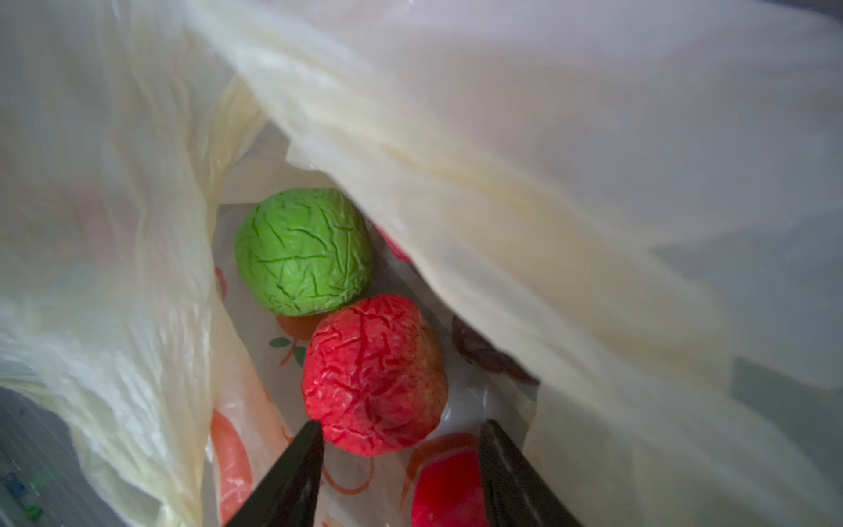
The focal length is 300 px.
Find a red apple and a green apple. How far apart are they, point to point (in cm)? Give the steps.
Red apple: at (374, 373), depth ~ 10.8 cm
Green apple: at (303, 257), depth ~ 12.0 cm
Offset in the image plane ~ 5.0 cm
Depth offset = 12.0 - 10.8 = 1.2 cm
Distance = sqrt(offset in the image plane**2 + depth offset**2) = sqrt(5.0**2 + 1.2**2) = 5.1 cm
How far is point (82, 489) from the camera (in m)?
0.21
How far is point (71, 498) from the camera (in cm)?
20.7
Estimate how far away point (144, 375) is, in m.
0.09
